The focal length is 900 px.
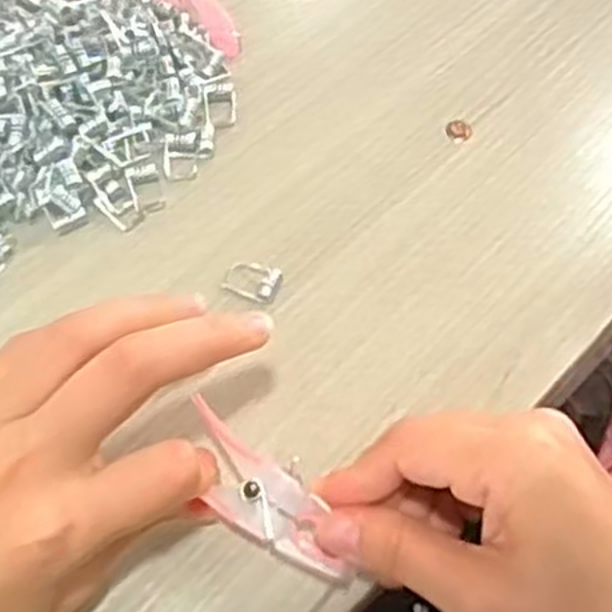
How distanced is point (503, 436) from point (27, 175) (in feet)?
0.745

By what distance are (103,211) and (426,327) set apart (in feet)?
0.470

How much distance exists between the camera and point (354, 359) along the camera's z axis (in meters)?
0.359

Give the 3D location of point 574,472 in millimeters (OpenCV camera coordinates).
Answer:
(78, 48, 264)

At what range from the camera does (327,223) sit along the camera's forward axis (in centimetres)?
38.7

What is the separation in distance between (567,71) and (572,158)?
0.054m

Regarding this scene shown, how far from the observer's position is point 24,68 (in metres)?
0.394

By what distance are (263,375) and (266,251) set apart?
0.056m

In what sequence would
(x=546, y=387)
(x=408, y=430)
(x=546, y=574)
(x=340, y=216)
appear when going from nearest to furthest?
(x=546, y=574)
(x=408, y=430)
(x=546, y=387)
(x=340, y=216)

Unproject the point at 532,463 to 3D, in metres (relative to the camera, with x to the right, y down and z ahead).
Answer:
(0.066, 0.045, 0.263)

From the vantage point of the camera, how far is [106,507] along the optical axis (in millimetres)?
260

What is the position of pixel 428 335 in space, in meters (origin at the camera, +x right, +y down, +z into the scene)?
(0.049, 0.012, 0.362)

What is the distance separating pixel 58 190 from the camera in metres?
0.372

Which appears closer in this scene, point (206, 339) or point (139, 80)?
point (206, 339)

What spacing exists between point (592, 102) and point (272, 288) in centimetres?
18.0

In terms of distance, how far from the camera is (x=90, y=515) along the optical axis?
0.258 m

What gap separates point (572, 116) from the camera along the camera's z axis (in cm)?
41.3

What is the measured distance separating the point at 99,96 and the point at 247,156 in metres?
0.070

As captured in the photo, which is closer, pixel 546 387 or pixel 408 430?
pixel 408 430

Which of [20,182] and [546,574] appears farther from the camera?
[20,182]

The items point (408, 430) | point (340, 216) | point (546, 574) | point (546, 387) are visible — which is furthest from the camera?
point (340, 216)

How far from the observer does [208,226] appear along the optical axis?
1.262 feet

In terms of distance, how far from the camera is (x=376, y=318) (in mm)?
367
